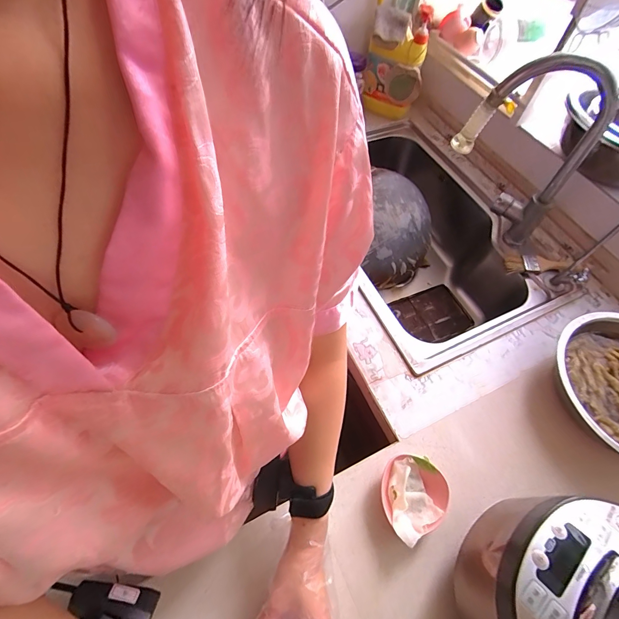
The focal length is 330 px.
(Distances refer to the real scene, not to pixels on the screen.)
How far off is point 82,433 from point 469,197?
2.941ft

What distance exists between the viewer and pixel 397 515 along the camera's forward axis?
0.447 m

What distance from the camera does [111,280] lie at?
161 mm

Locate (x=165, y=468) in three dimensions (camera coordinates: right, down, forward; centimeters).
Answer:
(-8.8, 9.7, 20.7)

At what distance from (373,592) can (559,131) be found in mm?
887

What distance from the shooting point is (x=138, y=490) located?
0.245 m

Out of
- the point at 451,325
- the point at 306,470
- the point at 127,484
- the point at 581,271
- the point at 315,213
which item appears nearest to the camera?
the point at 315,213

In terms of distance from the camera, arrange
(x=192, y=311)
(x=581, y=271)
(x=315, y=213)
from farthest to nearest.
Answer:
(x=581, y=271) > (x=315, y=213) > (x=192, y=311)

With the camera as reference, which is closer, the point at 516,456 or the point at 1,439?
the point at 1,439

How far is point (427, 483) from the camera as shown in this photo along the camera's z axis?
0.472 meters

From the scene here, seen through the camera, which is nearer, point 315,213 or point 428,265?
point 315,213

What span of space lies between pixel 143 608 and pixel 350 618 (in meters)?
0.253

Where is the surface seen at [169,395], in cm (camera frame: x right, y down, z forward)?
(-7.8, 4.8, 18.8)

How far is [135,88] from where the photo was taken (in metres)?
0.132

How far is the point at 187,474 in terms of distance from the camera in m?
0.211

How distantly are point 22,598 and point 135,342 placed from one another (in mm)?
166

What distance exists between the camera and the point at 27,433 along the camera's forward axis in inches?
6.86

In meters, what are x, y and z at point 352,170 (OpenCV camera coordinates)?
(0.029, -0.090, 0.217)

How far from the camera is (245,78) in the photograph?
0.160m

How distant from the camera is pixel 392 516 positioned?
44.0 cm

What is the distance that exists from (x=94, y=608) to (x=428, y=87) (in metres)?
1.224

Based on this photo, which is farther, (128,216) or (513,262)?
(513,262)

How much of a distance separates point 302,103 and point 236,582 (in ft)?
1.785
